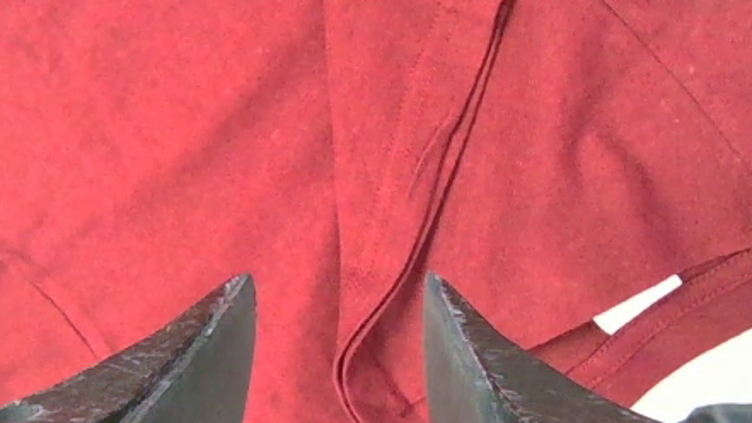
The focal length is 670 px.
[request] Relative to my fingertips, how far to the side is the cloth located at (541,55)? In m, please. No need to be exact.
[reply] 0.07 m right
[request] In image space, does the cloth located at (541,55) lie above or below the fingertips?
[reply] Above
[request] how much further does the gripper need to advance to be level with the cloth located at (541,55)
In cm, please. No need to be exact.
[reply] Roughly 12 cm
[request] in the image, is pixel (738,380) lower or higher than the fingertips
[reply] Lower
